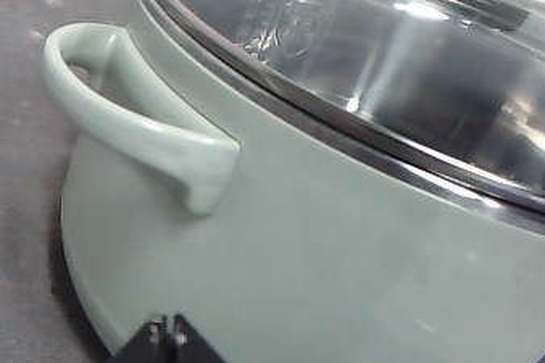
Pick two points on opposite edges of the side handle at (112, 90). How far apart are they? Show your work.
Real span ≈ 7.1 cm
Endpoints: (54, 31), (218, 198)
Span in the image = √((218 - 54)² + (198 - 31)²) = 234 px
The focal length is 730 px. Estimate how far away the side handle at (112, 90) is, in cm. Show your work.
Depth = focal length · real span / span in the image = 730 · 7.1 / 234 = 22.1 cm
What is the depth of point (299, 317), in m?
0.21
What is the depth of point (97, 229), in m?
0.27
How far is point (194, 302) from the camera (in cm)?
23.1
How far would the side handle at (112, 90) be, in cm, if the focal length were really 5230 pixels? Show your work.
Depth = focal length · real span / span in the image = 5230 · 7.1 / 234 = 158.7 cm
